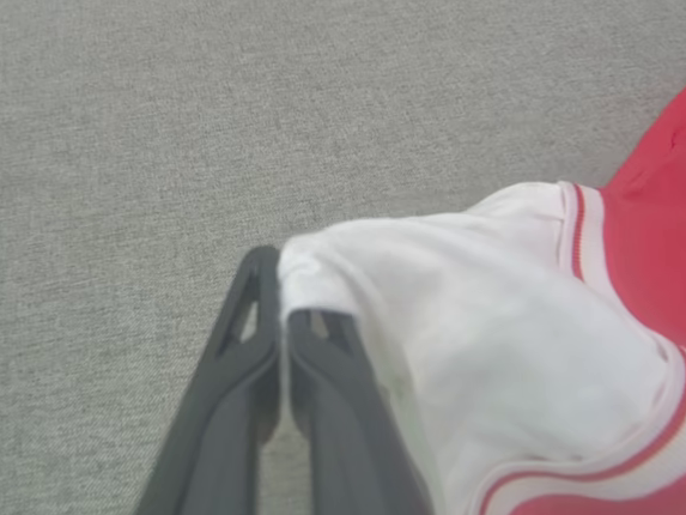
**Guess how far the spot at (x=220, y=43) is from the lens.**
around 28.2 cm

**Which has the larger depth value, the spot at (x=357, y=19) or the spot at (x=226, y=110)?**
the spot at (x=357, y=19)

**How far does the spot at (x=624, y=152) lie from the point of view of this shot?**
around 24.2 cm

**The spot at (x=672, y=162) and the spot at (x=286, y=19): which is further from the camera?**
the spot at (x=286, y=19)

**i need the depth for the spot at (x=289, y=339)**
around 8.2 cm

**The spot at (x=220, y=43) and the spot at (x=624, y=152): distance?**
around 19.1 cm

